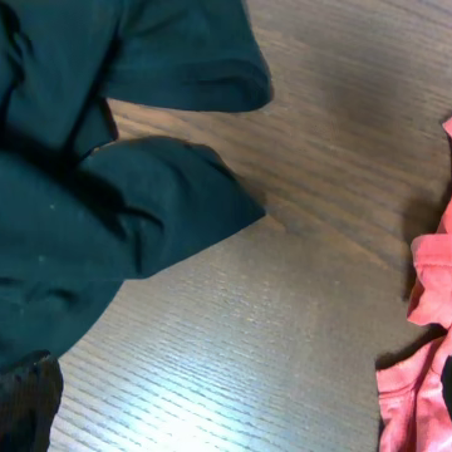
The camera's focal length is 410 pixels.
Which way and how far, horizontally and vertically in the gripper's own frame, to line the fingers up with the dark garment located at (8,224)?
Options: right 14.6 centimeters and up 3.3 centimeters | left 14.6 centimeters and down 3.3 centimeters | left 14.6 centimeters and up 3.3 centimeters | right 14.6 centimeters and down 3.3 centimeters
left 14.6 centimeters and down 3.3 centimeters
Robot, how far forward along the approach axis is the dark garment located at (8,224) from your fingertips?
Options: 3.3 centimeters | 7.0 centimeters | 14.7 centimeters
14.7 centimeters
